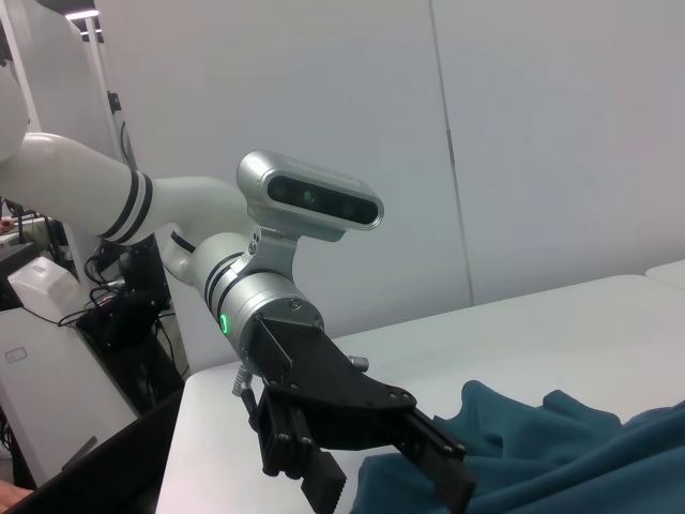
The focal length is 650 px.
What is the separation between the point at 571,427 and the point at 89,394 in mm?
1676

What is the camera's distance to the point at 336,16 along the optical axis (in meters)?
0.885

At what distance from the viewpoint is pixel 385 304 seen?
3.190ft

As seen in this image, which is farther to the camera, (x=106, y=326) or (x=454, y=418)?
(x=106, y=326)

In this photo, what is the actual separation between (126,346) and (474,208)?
125.7 centimetres

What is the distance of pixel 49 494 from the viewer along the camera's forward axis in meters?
0.751

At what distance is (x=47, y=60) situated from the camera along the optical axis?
179.7 cm

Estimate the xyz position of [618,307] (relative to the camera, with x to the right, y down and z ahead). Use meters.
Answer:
(0.319, 0.056, 0.774)

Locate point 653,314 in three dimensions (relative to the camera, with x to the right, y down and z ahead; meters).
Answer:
(0.344, 0.061, 0.737)

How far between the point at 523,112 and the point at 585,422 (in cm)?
55.2

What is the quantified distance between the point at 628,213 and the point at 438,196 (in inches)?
11.56

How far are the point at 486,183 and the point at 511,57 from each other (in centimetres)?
17.9

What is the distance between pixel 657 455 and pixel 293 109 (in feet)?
2.092

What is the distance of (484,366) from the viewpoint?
69.8cm

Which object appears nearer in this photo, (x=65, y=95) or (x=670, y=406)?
(x=670, y=406)

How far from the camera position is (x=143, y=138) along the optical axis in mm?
888

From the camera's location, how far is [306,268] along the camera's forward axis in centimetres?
95.2

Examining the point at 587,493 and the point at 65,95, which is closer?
the point at 587,493

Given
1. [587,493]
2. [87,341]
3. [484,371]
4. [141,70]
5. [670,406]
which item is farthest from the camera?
[87,341]

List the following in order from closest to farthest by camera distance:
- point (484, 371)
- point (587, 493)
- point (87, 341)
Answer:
point (587, 493), point (484, 371), point (87, 341)

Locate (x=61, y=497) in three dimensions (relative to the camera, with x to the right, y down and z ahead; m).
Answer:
(-0.334, 0.276, 0.763)

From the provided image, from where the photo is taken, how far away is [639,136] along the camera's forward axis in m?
0.960

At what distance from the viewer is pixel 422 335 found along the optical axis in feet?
2.768
